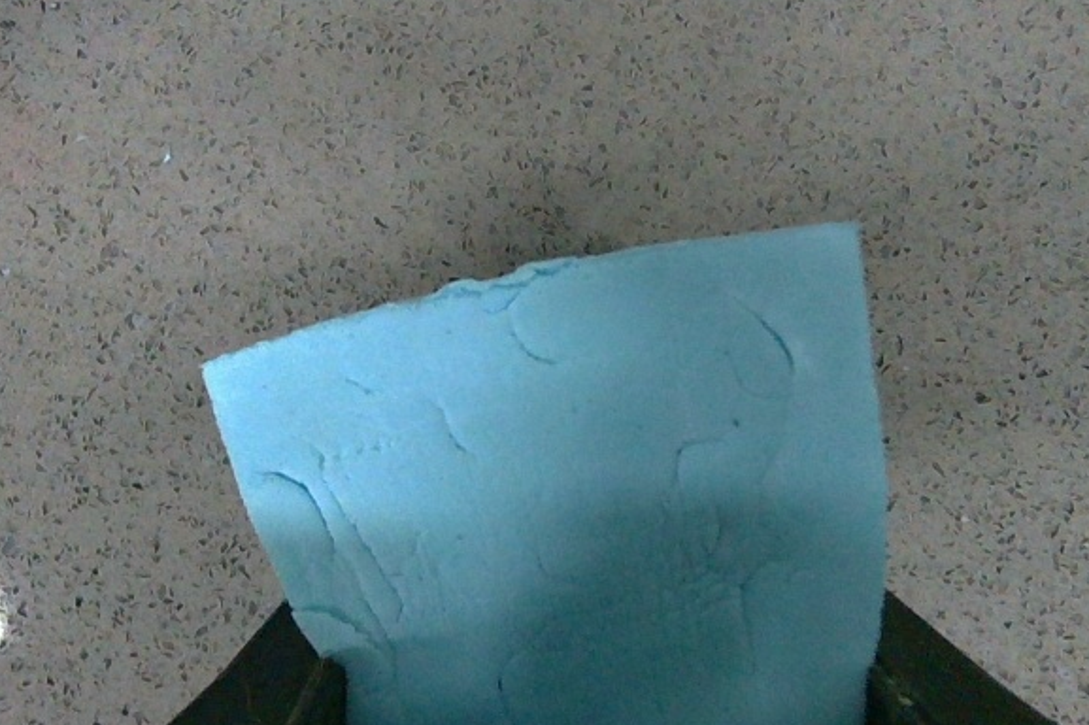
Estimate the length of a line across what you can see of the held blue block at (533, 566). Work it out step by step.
Physical span ~ 5.8 cm
Edge pixels: (285, 596), (883, 524)
Span in pixels = sqrt((883 - 285)**2 + (596 - 524)**2) = 602 px
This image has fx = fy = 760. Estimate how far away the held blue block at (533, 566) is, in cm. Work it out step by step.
Distance = focal length * physical span / span in pixels = 760 * 5.8 / 602 = 7.3 cm
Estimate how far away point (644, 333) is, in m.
0.07
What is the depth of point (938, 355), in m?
0.20
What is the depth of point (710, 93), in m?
0.20
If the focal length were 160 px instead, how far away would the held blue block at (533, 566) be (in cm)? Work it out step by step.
Distance = focal length * physical span / span in pixels = 160 * 5.8 / 602 = 1.5 cm
